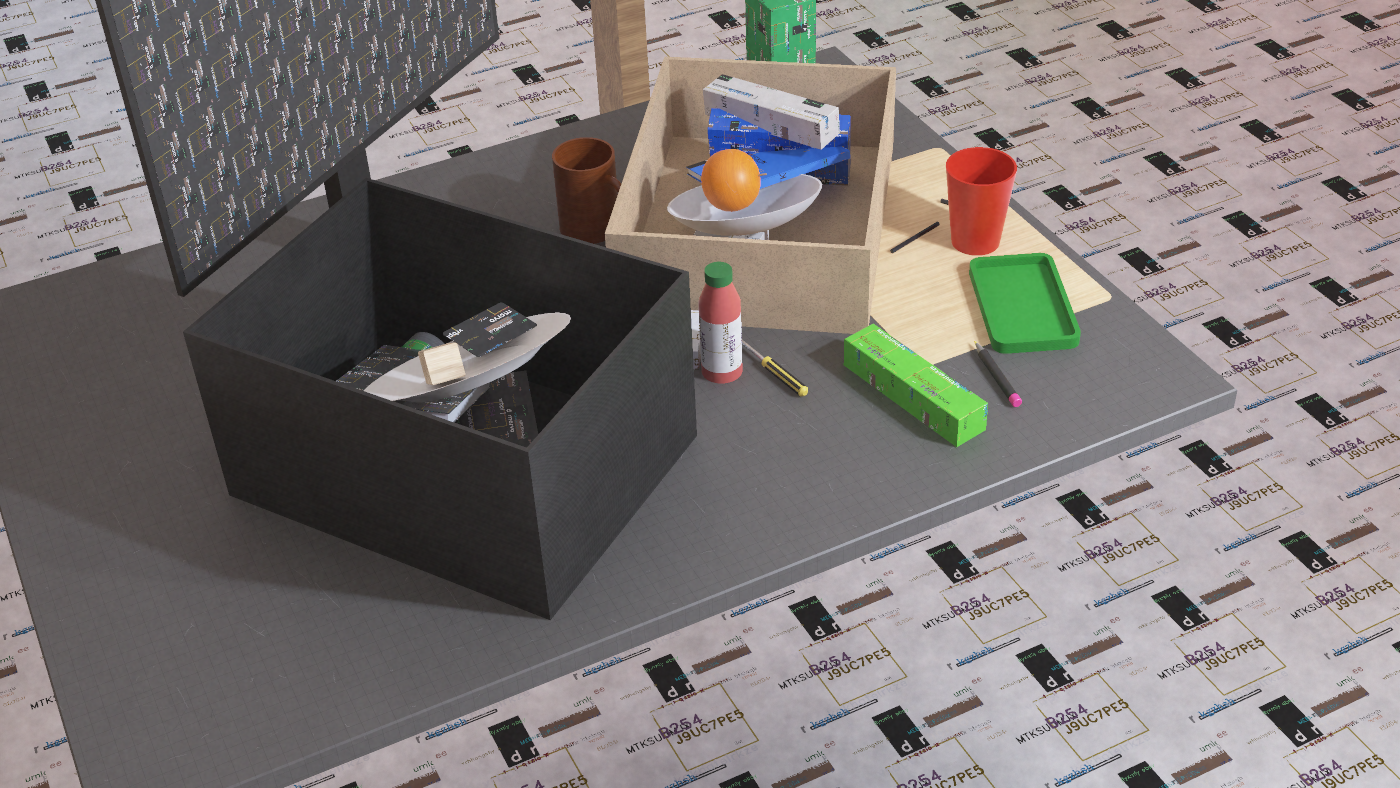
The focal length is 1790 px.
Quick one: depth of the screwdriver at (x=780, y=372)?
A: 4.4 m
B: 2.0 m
B
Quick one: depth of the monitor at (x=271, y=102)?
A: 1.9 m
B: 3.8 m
A
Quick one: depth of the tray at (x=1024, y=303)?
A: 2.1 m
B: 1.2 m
A
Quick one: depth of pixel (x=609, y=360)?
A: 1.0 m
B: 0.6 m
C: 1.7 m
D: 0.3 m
C
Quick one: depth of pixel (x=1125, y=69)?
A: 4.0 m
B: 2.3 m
A
